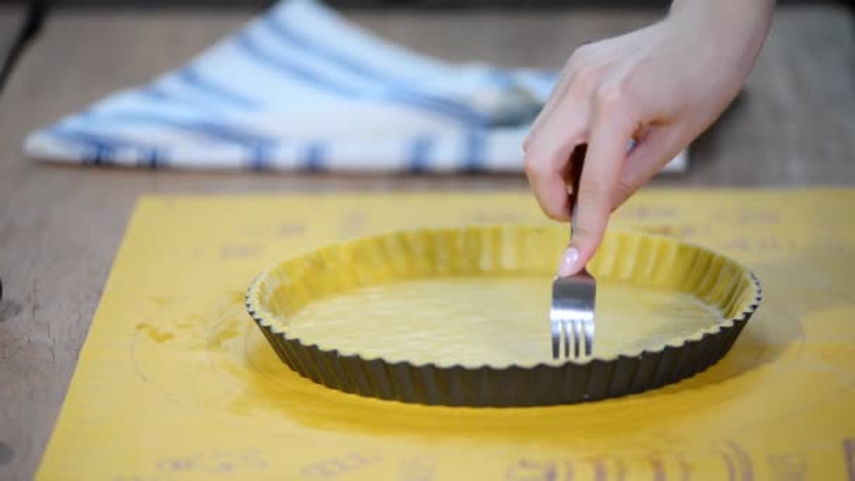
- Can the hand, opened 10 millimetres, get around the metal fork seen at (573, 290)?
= no
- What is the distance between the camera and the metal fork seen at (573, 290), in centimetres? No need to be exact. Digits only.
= 110
